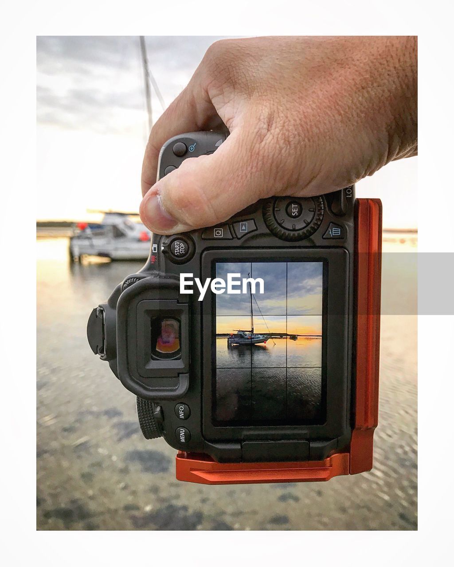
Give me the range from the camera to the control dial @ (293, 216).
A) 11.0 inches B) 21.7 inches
A
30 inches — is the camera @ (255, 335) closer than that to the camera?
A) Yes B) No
A
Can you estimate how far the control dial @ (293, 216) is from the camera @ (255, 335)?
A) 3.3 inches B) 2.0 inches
B
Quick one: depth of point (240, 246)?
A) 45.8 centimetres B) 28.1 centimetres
B
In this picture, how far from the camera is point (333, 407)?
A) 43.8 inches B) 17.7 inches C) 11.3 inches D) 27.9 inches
C
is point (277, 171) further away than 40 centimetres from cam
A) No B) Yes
A
